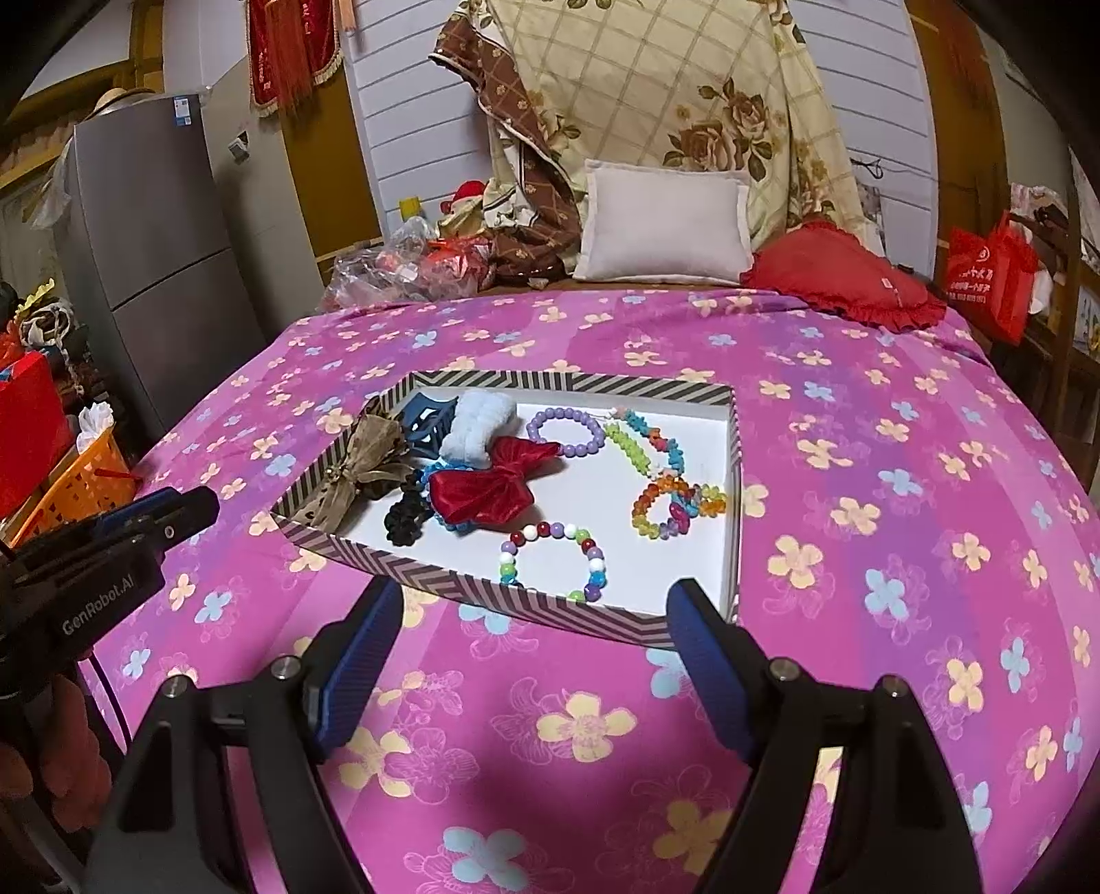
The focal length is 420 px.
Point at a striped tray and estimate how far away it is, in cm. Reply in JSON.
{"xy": [605, 622], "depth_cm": 19.8}
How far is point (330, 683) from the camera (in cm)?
7.1
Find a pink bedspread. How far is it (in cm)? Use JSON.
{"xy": [880, 516], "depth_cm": 23.0}
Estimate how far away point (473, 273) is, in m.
0.91
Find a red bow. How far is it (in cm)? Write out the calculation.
Position in the image: (490, 498)
Edges: (440, 515), (558, 450)
Size in the image = sqrt((558 - 440)^2 + (515 - 450)^2) = 135 px
Real size ≈ 10.0 cm
Distance = focal length * real size / size in the image = 420 * 10.0 / 135 = 31.1 cm
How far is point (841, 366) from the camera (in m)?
0.40
